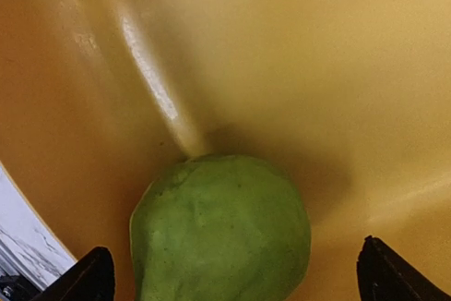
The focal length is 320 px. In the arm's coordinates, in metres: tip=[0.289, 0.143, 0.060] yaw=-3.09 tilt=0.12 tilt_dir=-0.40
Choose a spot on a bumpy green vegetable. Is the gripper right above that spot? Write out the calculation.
Bumpy green vegetable: at (220, 226)
Where the gripper would land: (233, 265)
Gap right in the picture ≈ -0.004 m
Gap up in the picture ≈ 0.016 m
Picture right, in the arm's axes = (cos(yaw), sin(yaw)) = (cos(-3.09), sin(-3.09)) = (-0.999, -0.052)
Picture up, in the arm's axes = (-sin(yaw), cos(yaw)) = (0.052, -0.999)
Move = gap right × picture right + gap up × picture up = -0.004 × (-0.999, -0.052) + 0.016 × (0.052, -0.999) = (0.005, -0.016) m
New position = tip + move = (0.289, 0.143) + (0.005, -0.016) = (0.294, 0.127) m
Distance to move = √(0.005² + (-0.016)²) = 0.017 m
Lined up (within 0.02 m)? 0.017 < 0.02, so yes
